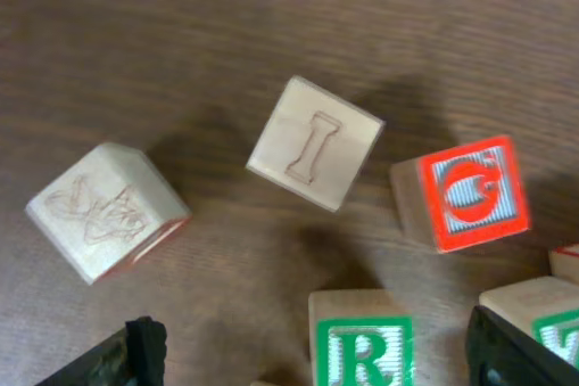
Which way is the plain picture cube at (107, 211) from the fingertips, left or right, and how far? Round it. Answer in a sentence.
Measured left/right from the fingertips, the plain picture cube at (107, 211) sits 0.06 m left.
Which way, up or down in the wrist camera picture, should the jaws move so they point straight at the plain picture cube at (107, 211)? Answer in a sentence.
In the wrist camera image, pointing straight at the plain picture cube at (107, 211) requires the gripper to move up.
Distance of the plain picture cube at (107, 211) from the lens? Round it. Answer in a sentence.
Relative to the camera, the plain picture cube at (107, 211) sits at a depth of 0.11 m.
